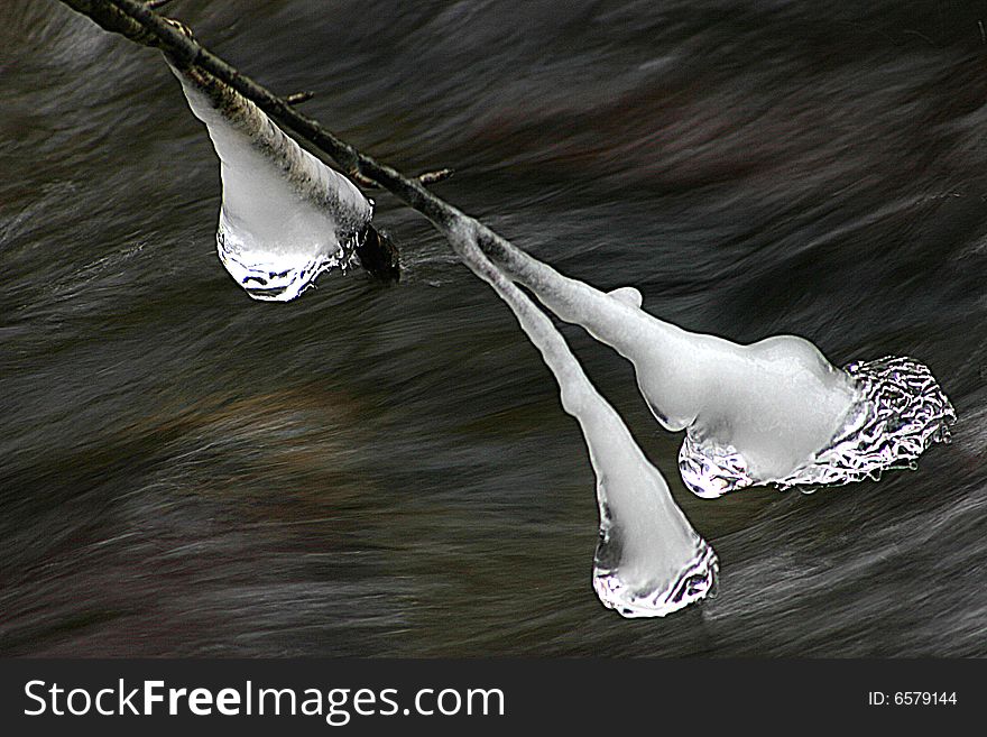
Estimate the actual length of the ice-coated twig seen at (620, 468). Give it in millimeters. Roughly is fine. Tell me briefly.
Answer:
150 mm, roughly.
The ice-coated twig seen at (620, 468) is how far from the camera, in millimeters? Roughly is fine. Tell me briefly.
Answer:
Close to 632 mm.
